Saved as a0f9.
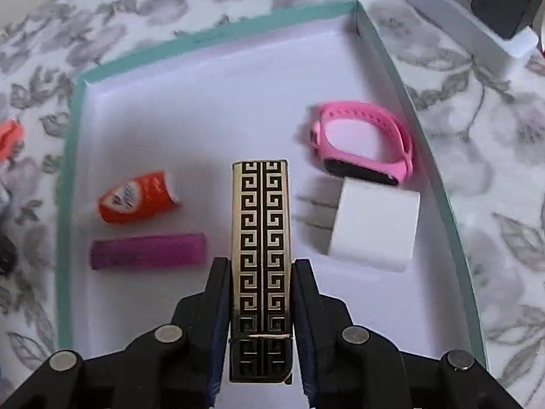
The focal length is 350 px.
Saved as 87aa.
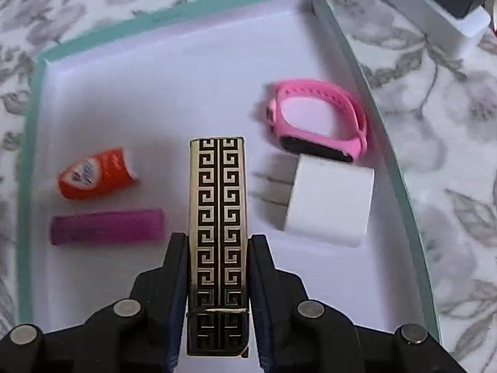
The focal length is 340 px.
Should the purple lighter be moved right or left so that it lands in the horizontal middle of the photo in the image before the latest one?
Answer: right
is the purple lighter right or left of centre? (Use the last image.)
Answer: left
